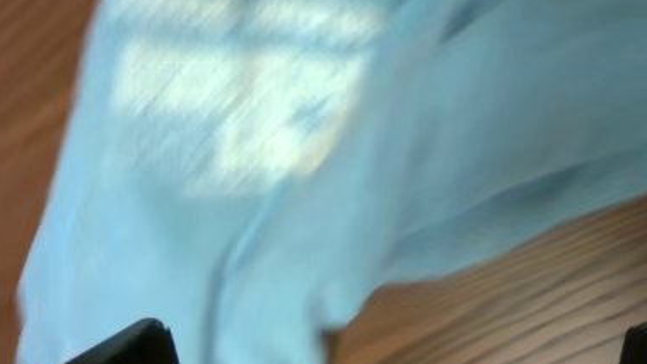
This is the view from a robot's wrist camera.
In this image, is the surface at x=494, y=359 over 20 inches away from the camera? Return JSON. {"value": false}
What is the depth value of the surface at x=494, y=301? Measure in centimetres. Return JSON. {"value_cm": 22.1}
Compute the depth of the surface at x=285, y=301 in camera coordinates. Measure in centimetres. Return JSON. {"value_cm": 24.9}
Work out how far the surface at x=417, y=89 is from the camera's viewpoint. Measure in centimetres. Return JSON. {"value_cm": 20.7}
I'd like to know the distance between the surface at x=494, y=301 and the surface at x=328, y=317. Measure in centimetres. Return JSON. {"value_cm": 7.2}
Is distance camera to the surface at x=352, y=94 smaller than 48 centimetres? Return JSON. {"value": true}
